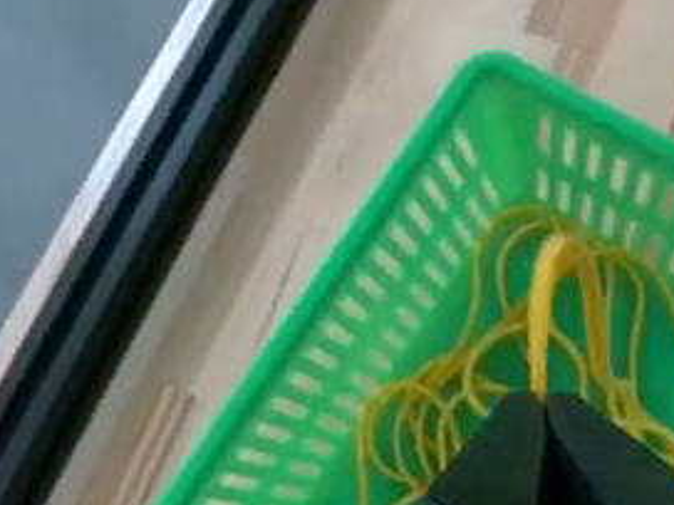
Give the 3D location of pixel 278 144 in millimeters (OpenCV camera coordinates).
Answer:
(-17, -34, 267)

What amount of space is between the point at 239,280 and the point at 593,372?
11.2 cm

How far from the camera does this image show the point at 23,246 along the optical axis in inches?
56.32

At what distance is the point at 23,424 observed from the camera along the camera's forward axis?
0.813ft

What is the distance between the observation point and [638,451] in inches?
3.21

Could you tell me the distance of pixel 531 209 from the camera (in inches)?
8.77

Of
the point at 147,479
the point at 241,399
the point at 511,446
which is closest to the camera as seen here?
the point at 511,446

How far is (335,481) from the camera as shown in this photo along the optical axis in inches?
8.64

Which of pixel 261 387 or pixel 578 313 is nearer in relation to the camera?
pixel 261 387

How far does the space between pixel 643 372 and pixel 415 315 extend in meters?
0.064

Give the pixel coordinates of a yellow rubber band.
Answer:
[541,325]

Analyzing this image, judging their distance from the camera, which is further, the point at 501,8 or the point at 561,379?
the point at 501,8

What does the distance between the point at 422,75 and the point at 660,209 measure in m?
0.101

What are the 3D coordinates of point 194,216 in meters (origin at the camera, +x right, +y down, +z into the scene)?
(-0.044, -0.011, 0.268)

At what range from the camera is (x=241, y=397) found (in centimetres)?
18.0

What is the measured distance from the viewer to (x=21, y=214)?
4.772 feet

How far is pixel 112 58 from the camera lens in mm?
1498
